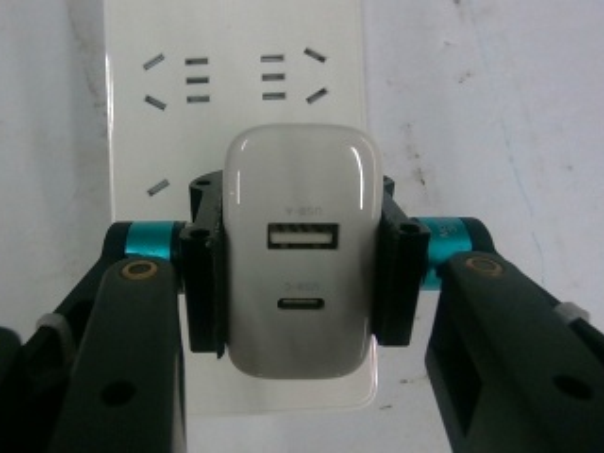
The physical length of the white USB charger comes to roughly 60 millimeters.
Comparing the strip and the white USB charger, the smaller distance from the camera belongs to the white USB charger.
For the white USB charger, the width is 33 millimeters.
